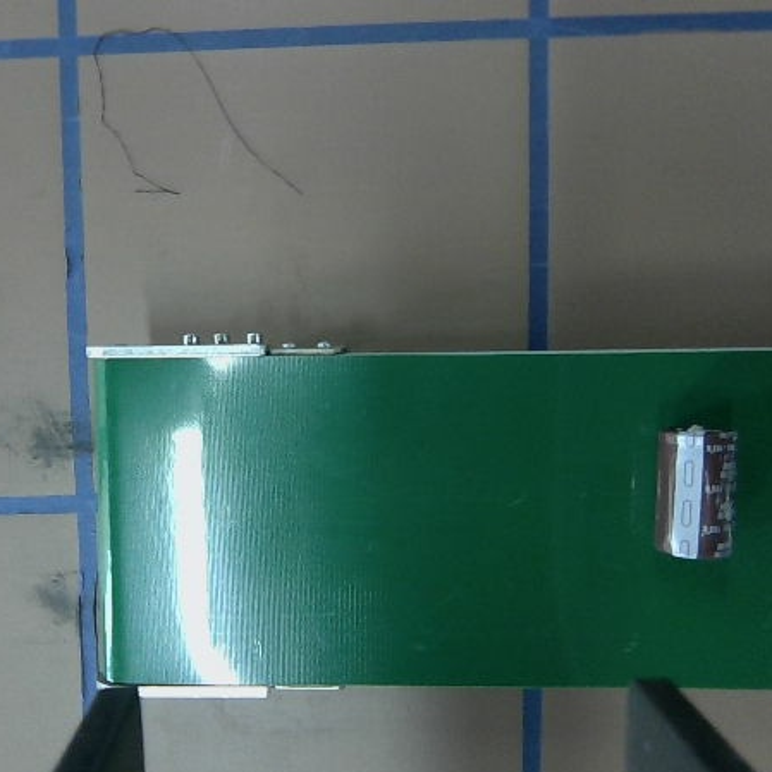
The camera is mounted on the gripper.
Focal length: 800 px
For the capacitor, what's the left/right correction for the gripper? Answer: right 0.146 metres
Would the gripper still be short of the capacitor after advancing 0.1 metres in the direction it points? Answer: yes
Using the camera on my hand, how far up or down is the capacitor from where I point? Answer: up 0.010 metres
